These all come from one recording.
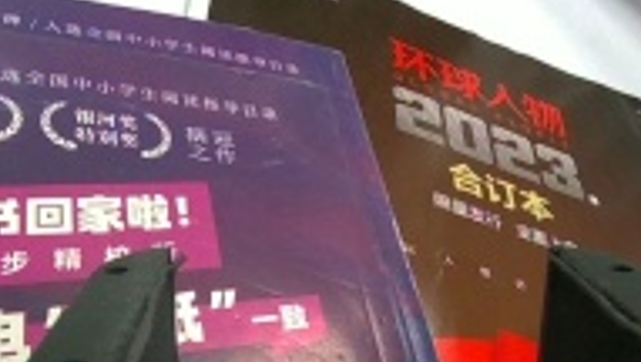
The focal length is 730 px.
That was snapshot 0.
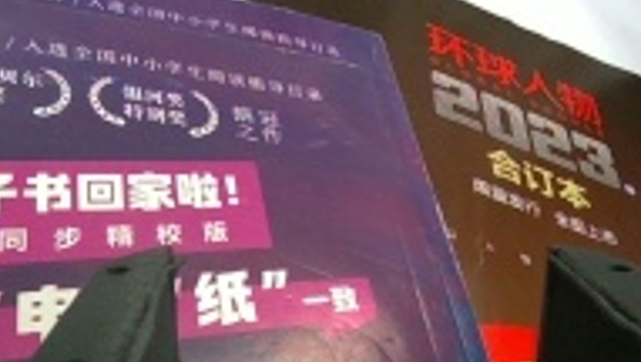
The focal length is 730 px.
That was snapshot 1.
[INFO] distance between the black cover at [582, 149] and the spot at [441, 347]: 13.6 centimetres.
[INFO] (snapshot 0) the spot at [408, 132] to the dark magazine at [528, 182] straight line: 4.8 centimetres.
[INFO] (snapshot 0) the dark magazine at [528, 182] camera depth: 25.5 centimetres.
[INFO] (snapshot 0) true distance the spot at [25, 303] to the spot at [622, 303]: 10.2 centimetres.
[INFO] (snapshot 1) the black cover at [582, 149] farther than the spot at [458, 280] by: 8.8 centimetres.
